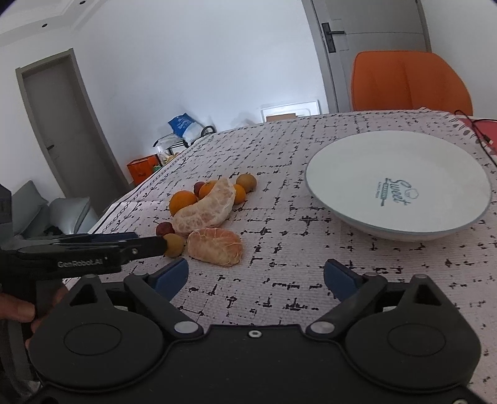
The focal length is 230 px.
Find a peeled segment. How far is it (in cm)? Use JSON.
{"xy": [211, 211], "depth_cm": 25.9}
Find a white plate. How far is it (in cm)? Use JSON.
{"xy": [394, 184], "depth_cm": 22.9}
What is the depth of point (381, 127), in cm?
37.1
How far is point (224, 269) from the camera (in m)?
0.207
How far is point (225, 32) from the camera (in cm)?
143.4
